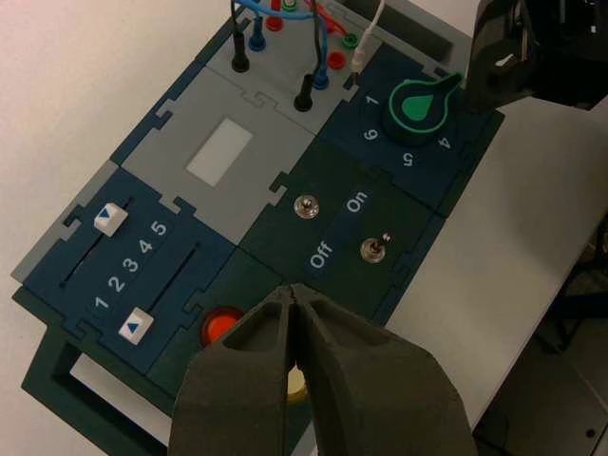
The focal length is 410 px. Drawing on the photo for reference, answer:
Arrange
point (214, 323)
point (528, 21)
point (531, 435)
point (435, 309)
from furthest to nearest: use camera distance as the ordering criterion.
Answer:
point (531, 435), point (435, 309), point (214, 323), point (528, 21)

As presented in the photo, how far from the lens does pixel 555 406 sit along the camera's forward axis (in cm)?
50.1

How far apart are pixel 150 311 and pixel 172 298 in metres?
0.016

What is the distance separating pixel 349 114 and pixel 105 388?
0.282 m

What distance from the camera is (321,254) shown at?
0.280m

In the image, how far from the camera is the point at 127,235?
0.265 meters

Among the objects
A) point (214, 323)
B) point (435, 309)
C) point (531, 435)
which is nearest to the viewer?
point (214, 323)

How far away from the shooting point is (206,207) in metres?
0.277

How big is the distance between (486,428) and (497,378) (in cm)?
22.9

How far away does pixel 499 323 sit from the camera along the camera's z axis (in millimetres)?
378

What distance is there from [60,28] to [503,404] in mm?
679

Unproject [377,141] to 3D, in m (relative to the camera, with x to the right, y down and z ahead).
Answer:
(0.053, -0.063, 0.307)

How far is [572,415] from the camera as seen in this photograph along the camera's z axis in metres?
0.479

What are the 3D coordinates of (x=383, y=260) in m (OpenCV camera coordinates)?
(0.053, 0.022, 0.285)

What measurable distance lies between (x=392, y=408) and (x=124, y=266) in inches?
9.04

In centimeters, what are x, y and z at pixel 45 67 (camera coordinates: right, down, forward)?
(-25.3, -15.7, 37.9)

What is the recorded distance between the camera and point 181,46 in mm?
405

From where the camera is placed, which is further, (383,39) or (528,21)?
(383,39)

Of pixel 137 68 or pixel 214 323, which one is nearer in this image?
pixel 214 323

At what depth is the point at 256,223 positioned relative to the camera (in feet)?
0.915

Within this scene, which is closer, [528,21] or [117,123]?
[528,21]

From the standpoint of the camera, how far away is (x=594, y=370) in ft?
1.646

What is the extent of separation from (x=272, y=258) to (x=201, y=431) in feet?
0.678
